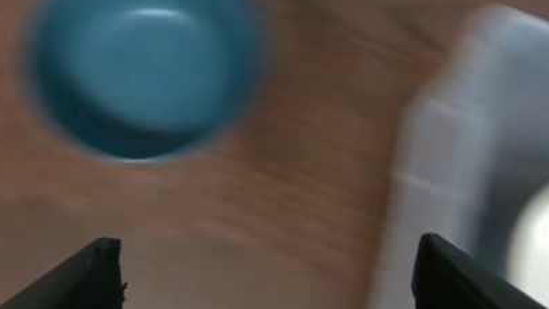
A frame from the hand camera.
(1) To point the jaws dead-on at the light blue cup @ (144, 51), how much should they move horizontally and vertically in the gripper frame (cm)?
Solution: 9.8 centimeters to the left, 5.6 centimeters down.
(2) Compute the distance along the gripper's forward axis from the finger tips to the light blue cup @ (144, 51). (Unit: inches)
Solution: About 11.4 inches.
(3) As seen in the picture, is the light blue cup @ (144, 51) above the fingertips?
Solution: Yes.
